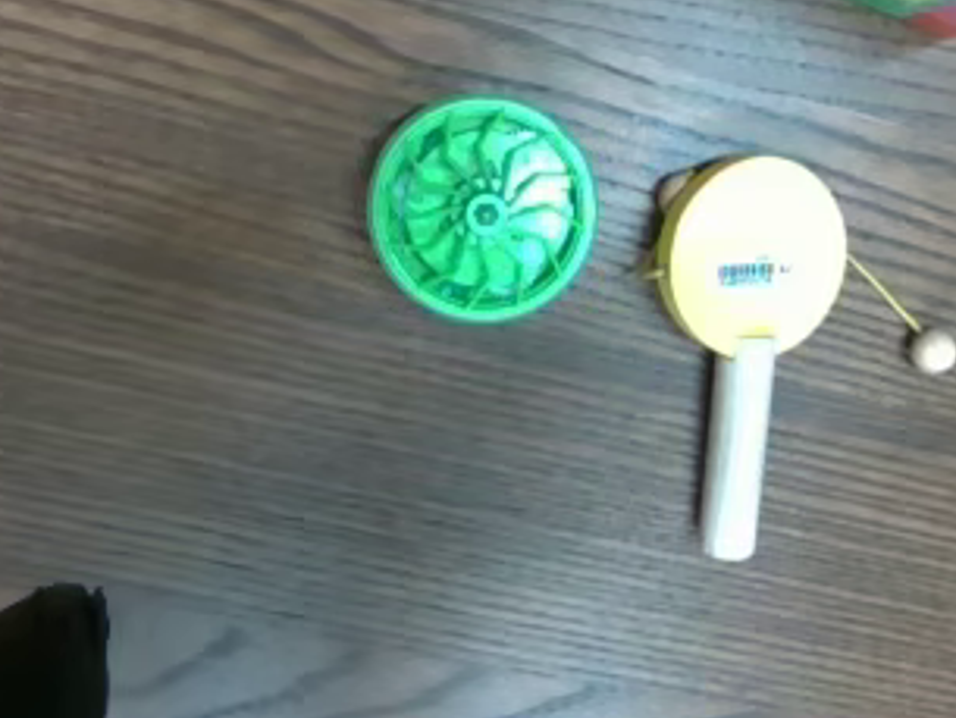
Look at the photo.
The physical width of the green disc at column 484, row 199 comes out to 0.050 m.
The distance from the green disc at column 484, row 199 to the yellow disc at column 753, row 239 is 0.066 m.
